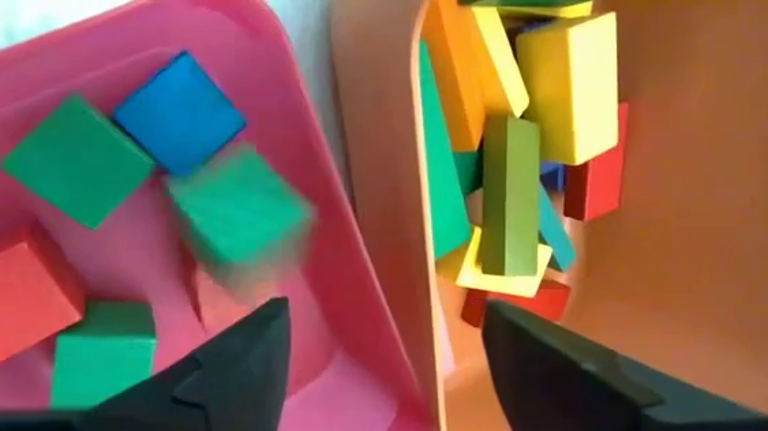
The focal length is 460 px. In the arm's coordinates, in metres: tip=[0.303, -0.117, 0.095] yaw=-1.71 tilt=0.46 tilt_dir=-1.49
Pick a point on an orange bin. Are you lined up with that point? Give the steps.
Orange bin: at (671, 273)
Going straight down, the gripper lands at: (291, 253)
Offset right in the picture ≈ 0.213 m
Offset up in the picture ≈ -0.031 m
Picture right, in the arm's axes = (cos(yaw), sin(yaw)) = (cos(-1.71), sin(-1.71)) = (-0.139, -0.990)
Picture up, in the arm's axes = (-sin(yaw), cos(yaw)) = (0.990, -0.139)
Move = offset right · picture right + offset up · picture up = 0.213 · (-0.139, -0.990) + (-0.031) · (0.990, -0.139) = (-0.060, -0.207) m
New position = tip + move = (0.303, -0.117) + (-0.060, -0.207) = (0.243, -0.324) m
Distance to move = √((-0.060)² + (-0.207)²) = 0.216 m
Lined up (within 0.02 m)? 0.216 ≥ 0.02, so no
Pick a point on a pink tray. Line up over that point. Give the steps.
Pink tray: at (315, 259)
Going straight down, the gripper lands at: (291, 253)
Offset right in the picture ≈ 0.016 m
Offset up in the picture ≈ -0.009 m
Picture right, in the arm's axes = (cos(yaw), sin(yaw)) = (cos(-1.71), sin(-1.71)) = (-0.139, -0.990)
Picture up, in the arm's axes = (-sin(yaw), cos(yaw)) = (0.990, -0.139)
Move = offset right · picture right + offset up · picture up = 0.016 · (-0.139, -0.990) + (-0.009) · (0.990, -0.139) = (-0.011, -0.015) m
New position = tip + move = (0.303, -0.117) + (-0.011, -0.015) = (0.292, -0.132) m
Distance to move = √((-0.011)² + (-0.015)²) = 0.019 m
Lined up before the move (within 0.02 m)? 0.019 < 0.02, so yes
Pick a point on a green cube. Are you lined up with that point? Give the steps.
Green cube: at (242, 212)
Going straight down, the gripper lands at: (291, 253)
Offset right in the picture ≈ -0.022 m
Offset up in the picture ≈ 0.020 m
Picture right, in the arm's axes = (cos(yaw), sin(yaw)) = (cos(-1.71), sin(-1.71)) = (-0.139, -0.990)
Picture up, in the arm's axes = (-sin(yaw), cos(yaw)) = (0.990, -0.139)
Move = offset right · picture right + offset up · picture up = -0.022 · (-0.139, -0.990) + 0.020 · (0.990, -0.139) = (0.023, 0.019) m
New position = tip + move = (0.303, -0.117) + (0.023, 0.019) = (0.326, -0.098) m
Distance to move = √(0.023² + 0.019²) = 0.030 m
Lined up (within 0.02 m)? 0.030 ≥ 0.02, so no
